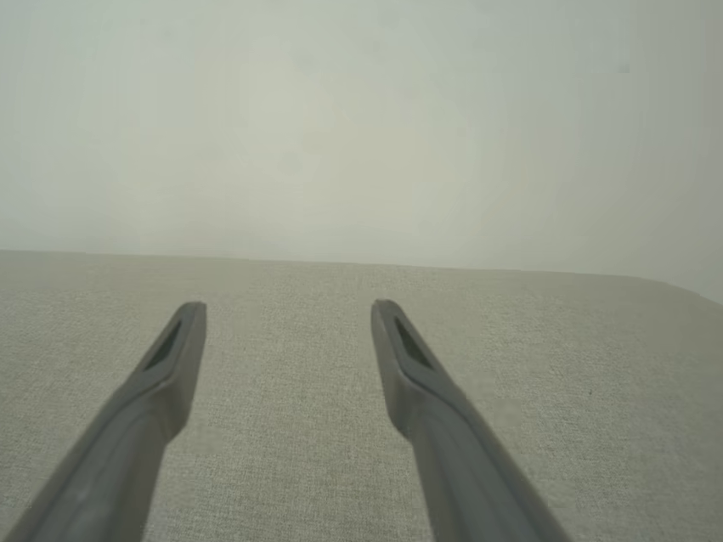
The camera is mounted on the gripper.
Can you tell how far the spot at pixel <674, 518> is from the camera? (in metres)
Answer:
0.232 metres
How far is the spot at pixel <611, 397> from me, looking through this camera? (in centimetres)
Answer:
30.7 centimetres
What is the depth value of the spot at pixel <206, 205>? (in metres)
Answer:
0.593 metres
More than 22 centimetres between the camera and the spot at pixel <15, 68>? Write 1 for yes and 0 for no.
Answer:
1
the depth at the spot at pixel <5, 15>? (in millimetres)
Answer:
472 millimetres
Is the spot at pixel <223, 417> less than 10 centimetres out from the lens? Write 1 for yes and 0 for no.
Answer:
0
